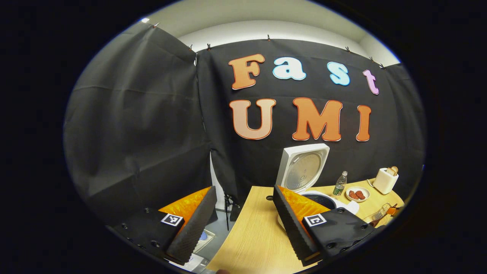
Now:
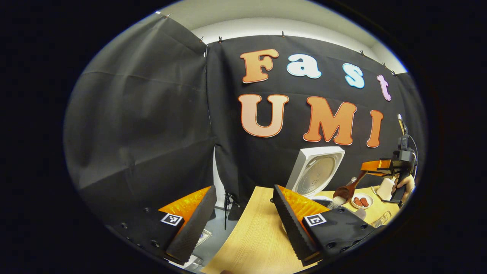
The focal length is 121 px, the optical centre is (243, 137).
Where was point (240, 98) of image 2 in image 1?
[231, 104]
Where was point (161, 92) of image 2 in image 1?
[157, 104]
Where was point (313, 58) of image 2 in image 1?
[298, 60]
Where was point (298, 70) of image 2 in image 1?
[284, 73]
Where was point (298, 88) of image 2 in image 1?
[284, 91]
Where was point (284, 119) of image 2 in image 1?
[272, 121]
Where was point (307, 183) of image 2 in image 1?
[296, 179]
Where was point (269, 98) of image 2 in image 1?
[258, 102]
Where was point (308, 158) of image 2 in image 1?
[291, 156]
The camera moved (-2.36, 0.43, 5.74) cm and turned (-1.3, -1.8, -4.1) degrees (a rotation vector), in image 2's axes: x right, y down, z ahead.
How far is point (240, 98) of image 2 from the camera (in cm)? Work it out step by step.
In image 1: (231, 104)
Lens distortion: too large to triangulate
Estimated depth ≈ 80.8 cm
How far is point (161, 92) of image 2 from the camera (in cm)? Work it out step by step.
In image 1: (157, 104)
Lens distortion: too large to triangulate
Estimated depth ≈ 46.3 cm
